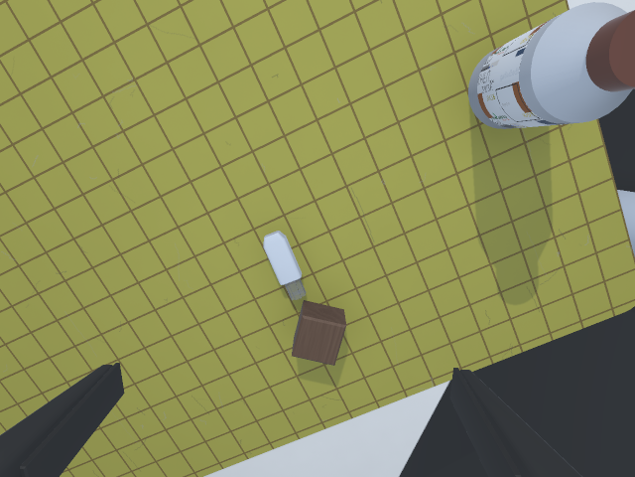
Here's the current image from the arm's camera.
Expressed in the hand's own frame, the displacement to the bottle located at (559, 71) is 11.9 centimeters right, 9.8 centimeters up and 9.2 centimeters forward.
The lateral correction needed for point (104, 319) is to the left.
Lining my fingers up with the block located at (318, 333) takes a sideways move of 0.8 centimeters right.
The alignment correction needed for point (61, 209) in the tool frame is 18.4 centimeters left and 1.7 centimeters up.
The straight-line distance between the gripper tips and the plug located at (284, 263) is 16.5 centimeters.
